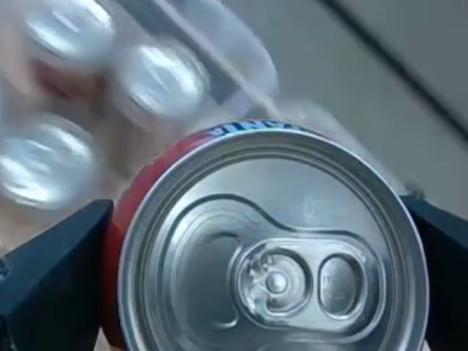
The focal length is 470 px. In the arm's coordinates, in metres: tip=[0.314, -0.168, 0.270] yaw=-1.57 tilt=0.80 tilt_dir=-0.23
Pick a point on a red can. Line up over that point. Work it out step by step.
Red can: pixel (264, 270)
Where the gripper would land: (263, 226)
Offset right in the picture ≈ -0.007 m
Offset up in the picture ≈ -0.013 m
Picture right, in the arm's axes = (cos(yaw), sin(yaw)) = (cos(-1.57), sin(-1.57)) = (0.001, -1.000)
Picture up, in the arm's axes = (-sin(yaw), cos(yaw)) = (1.000, 0.001)
Move = offset right · picture right + offset up · picture up = -0.007 · (0.001, -1.000) + (-0.013) · (1.000, 0.001) = (-0.013, 0.007) m
New position = tip + move = (0.314, -0.168) + (-0.013, 0.007) = (0.301, -0.161) m
Length of the move = √((-0.013)² + 0.007²) = 0.015 m
Already lined up (within 0.02 m)? 0.015 < 0.02, so yes
